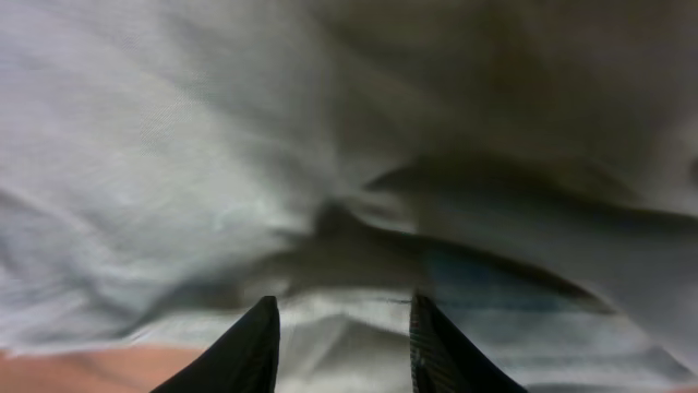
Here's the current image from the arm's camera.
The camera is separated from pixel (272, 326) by 0.095 m.
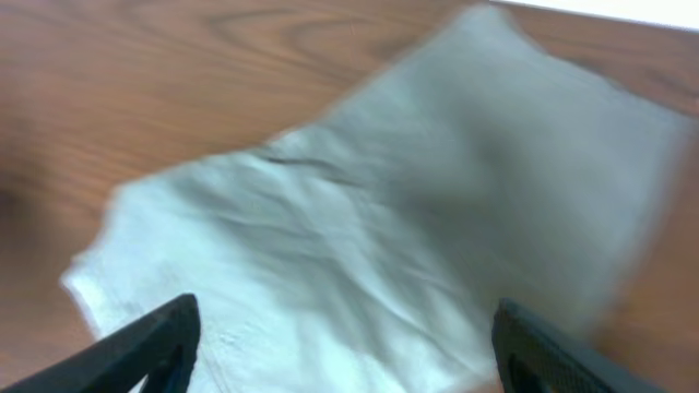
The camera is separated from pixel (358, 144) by 0.356 m.
